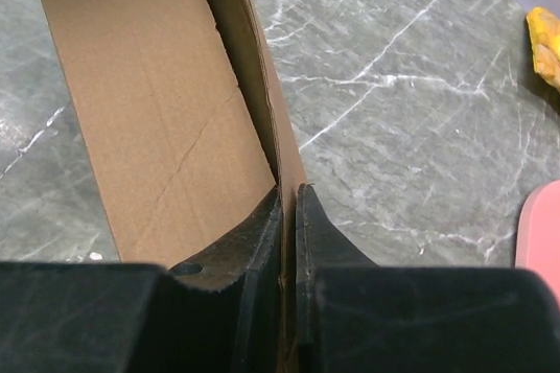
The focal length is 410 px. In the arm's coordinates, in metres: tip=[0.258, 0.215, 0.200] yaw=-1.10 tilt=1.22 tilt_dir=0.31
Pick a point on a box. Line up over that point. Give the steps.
Box: pixel (156, 28)
Spot straight below the gripper: (203, 238)
Error right in the image: about -0.053 m
Error up in the image: about 0.067 m
Image right, in the arm's axes = (cos(yaw), sin(yaw)) = (cos(-1.10), sin(-1.10)) = (0.454, -0.891)
Image up, in the arm's axes = (-sin(yaw), cos(yaw)) = (0.891, 0.454)
Move = error right * image right + error up * image up = -0.053 * (0.454, -0.891) + 0.067 * (0.891, 0.454) = (0.036, 0.078) m
Goal = tip + move = (0.258, 0.215) + (0.036, 0.078) = (0.294, 0.293) m
Distance to move = sqrt(0.036^2 + 0.078^2) = 0.086 m
Lined up already (within 0.02 m)? 0.086 >= 0.02, so no
